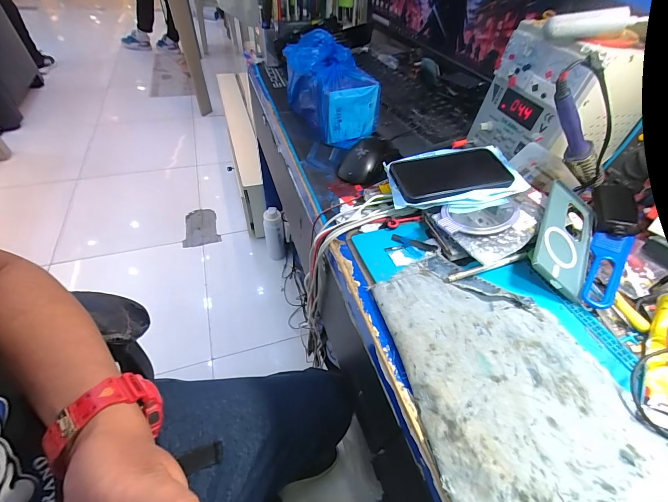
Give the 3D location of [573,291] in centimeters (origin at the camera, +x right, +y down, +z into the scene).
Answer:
(28.3, 4.8, 36.4)

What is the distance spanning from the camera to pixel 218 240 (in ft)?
5.01

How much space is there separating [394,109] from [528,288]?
43.2cm

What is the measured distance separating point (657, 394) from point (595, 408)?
0.196 feet

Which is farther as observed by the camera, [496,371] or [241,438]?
[241,438]

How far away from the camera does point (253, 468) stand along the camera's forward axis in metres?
0.43

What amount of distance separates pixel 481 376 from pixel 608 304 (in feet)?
0.59

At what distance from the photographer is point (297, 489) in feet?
2.86

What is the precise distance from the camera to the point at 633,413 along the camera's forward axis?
0.931 feet

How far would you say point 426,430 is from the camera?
271 millimetres

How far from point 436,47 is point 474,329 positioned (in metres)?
0.70

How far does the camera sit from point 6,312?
0.862ft

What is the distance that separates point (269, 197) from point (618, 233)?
1.14 m

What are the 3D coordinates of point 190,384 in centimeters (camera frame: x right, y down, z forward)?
(-22.7, 21.2, 48.8)

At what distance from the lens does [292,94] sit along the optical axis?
63.5cm

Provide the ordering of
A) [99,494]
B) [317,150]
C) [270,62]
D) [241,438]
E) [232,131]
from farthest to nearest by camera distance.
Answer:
[232,131]
[270,62]
[317,150]
[241,438]
[99,494]

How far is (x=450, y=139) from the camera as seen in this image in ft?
1.82

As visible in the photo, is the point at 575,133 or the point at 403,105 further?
the point at 403,105

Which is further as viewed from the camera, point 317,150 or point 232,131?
point 232,131

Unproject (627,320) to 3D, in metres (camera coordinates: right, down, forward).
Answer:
(0.329, 0.078, 0.346)

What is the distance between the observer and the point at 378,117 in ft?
1.92

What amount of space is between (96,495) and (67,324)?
17.5 cm

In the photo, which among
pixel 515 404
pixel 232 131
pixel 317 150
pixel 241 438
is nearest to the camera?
pixel 515 404
